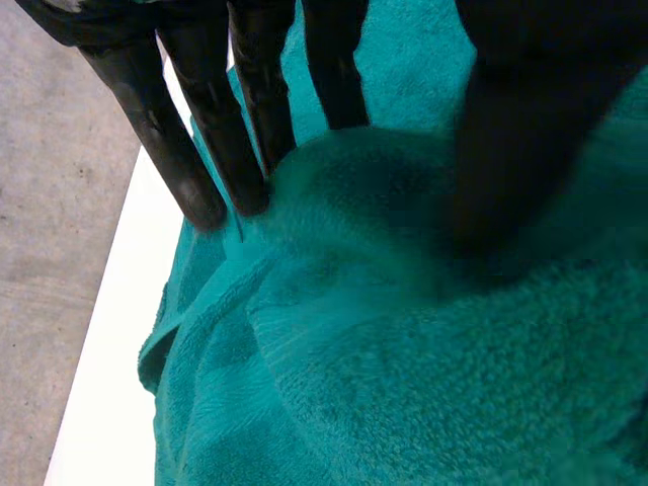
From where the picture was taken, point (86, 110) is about 0.688 m away.
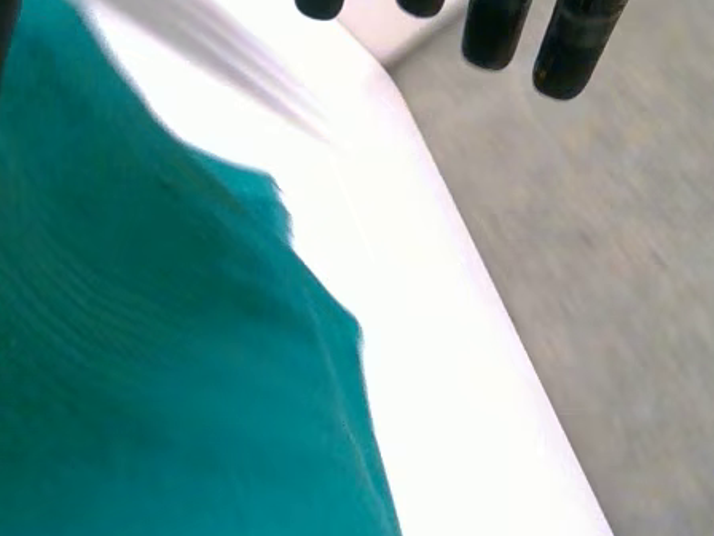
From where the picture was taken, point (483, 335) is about 0.540 m away.
